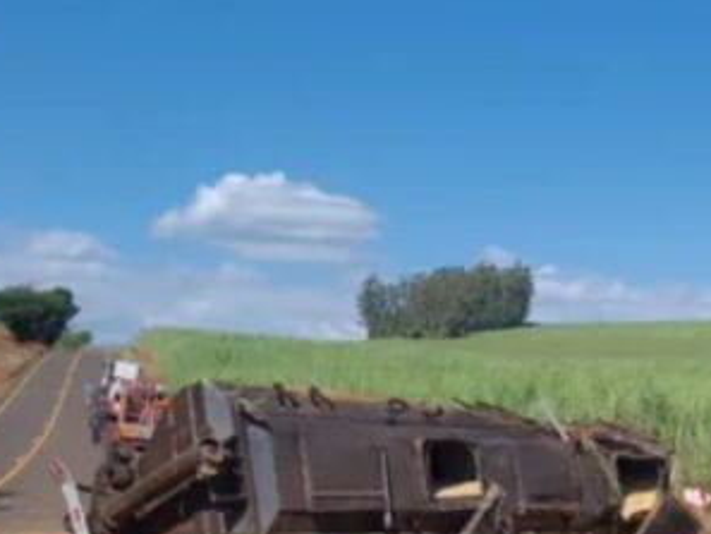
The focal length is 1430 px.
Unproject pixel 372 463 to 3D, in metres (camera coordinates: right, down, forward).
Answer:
(0.12, 1.43, 10.43)

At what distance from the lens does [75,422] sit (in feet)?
145

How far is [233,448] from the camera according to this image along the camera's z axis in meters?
10.4

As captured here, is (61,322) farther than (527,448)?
Yes

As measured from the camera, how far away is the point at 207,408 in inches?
423

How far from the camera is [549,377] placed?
27.1 m

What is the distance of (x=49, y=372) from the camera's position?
70719 millimetres

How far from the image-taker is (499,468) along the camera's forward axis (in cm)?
1108

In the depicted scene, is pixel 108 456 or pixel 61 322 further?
pixel 61 322

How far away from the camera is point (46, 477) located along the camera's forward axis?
27.9 m

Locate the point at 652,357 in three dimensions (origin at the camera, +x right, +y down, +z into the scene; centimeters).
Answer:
(914, 279, 4340)

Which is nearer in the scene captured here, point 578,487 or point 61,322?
point 578,487

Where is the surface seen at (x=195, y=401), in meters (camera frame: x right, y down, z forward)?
(-1.18, 1.01, 10.93)

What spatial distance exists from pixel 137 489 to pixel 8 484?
52.6 ft

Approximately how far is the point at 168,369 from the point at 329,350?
10.2 m

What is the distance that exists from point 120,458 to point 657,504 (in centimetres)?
474

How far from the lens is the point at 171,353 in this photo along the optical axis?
1784 inches

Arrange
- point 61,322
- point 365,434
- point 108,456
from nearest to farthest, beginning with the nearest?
1. point 365,434
2. point 108,456
3. point 61,322

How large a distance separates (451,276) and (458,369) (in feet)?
60.2

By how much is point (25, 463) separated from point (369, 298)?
25098 mm

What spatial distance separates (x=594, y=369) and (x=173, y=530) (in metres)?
18.6

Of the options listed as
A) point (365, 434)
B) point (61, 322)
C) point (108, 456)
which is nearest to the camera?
point (365, 434)

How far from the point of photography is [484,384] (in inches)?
1060
